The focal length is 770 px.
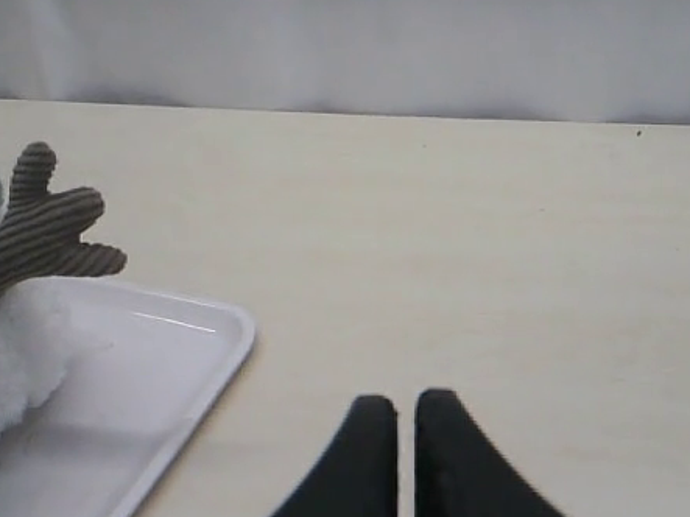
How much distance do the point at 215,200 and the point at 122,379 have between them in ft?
0.648

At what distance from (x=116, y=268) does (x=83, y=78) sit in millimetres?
463

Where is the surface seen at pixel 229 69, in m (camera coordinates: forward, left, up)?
(0.704, 0.104, 0.171)

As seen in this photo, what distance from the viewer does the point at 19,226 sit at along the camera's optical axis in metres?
0.306

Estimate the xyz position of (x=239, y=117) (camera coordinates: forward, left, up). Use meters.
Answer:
(0.706, 0.096, 0.128)

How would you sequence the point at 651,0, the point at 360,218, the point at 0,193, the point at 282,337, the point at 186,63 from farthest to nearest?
the point at 186,63 > the point at 651,0 > the point at 360,218 > the point at 282,337 > the point at 0,193

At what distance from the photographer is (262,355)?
0.421m

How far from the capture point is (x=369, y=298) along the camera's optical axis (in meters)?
0.464

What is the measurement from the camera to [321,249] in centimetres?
51.2

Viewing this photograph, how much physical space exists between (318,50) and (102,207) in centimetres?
41.3

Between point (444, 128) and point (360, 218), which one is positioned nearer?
point (360, 218)

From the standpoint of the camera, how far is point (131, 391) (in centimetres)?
39.8

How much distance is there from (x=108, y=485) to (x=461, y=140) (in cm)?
42.5

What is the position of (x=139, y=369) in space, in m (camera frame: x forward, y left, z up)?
(0.412, 0.109, -0.059)

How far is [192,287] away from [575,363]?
23.2 centimetres

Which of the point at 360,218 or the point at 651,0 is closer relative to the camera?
the point at 360,218

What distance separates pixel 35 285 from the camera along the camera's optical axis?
341 mm

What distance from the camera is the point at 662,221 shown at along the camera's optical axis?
1.763 ft

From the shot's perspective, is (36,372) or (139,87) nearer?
(36,372)

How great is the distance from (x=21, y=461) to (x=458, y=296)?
0.251 metres

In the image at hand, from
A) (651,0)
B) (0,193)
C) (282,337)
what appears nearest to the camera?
(0,193)

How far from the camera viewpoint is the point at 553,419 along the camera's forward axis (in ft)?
1.233

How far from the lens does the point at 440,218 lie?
21.50 inches
